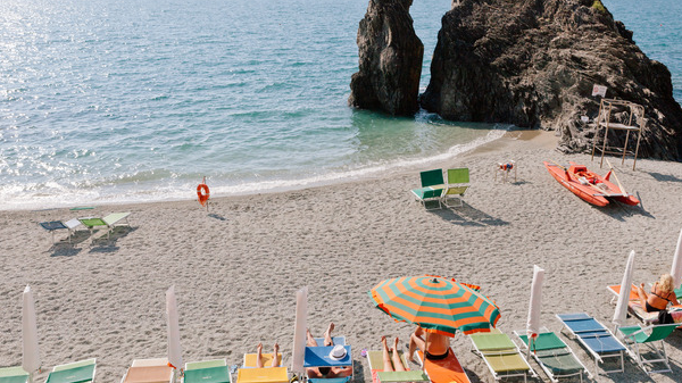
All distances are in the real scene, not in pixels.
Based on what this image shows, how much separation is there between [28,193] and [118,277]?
12.3m

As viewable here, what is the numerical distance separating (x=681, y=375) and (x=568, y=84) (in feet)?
69.0

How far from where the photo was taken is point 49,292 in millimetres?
12989

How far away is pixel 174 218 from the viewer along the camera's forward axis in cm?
1789

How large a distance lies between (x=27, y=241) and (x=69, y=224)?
1.29 m

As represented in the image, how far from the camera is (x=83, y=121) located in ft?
117

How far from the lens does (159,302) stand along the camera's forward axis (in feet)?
40.4

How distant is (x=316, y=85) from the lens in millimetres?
46599

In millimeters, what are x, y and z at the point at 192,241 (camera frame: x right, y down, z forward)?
(-4217, 1423, 15880)

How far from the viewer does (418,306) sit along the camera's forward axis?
27.3 ft

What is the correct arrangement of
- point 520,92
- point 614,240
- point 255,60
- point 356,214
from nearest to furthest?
point 614,240, point 356,214, point 520,92, point 255,60

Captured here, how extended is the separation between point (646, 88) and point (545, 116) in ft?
16.5

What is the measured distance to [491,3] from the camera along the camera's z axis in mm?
34362

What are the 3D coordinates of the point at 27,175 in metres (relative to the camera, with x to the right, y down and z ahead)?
(-14.05, -0.72, 25.24)

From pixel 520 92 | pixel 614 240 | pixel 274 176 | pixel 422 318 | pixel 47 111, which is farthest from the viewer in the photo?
pixel 47 111

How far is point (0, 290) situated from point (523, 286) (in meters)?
12.1

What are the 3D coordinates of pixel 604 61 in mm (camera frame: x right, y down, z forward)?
(12960, -6380, 26737)

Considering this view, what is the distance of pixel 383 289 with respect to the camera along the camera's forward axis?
8.97 meters

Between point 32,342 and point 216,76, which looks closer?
point 32,342

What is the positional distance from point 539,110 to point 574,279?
1895cm

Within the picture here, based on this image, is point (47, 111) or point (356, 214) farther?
point (47, 111)

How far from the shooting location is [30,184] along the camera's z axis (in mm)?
24162

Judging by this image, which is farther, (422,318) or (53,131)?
(53,131)
